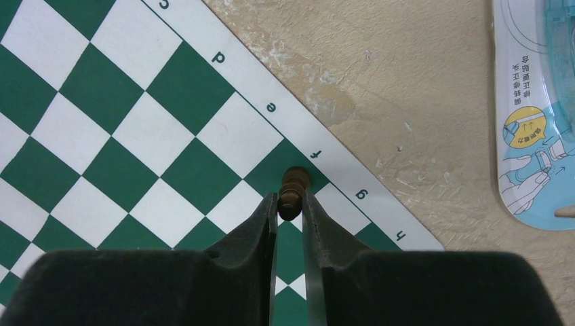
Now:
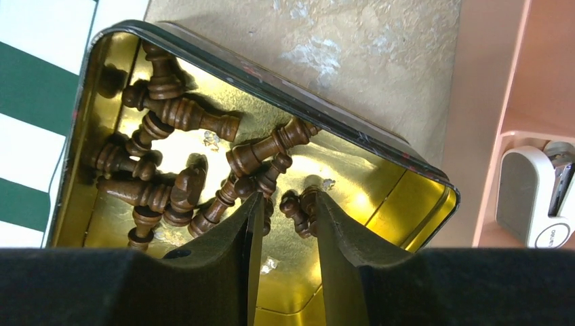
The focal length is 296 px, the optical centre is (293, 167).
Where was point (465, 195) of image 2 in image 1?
out of view
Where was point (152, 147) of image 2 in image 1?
out of view
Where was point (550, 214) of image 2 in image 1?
out of view
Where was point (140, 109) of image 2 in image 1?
out of view
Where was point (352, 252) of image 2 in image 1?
on the gripper
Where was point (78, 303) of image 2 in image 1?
on the gripper
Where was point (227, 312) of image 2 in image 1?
on the gripper
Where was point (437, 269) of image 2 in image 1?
on the gripper
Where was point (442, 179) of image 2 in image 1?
out of view
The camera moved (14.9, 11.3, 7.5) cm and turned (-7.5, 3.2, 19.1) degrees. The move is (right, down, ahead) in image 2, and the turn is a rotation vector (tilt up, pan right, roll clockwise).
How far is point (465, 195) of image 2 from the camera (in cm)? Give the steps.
Same point in image 1: out of view, so can't triangulate
Estimated depth ≈ 17.6 cm
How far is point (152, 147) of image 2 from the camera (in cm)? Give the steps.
Same point in image 1: out of view, so can't triangulate
Estimated depth ≈ 16.6 cm
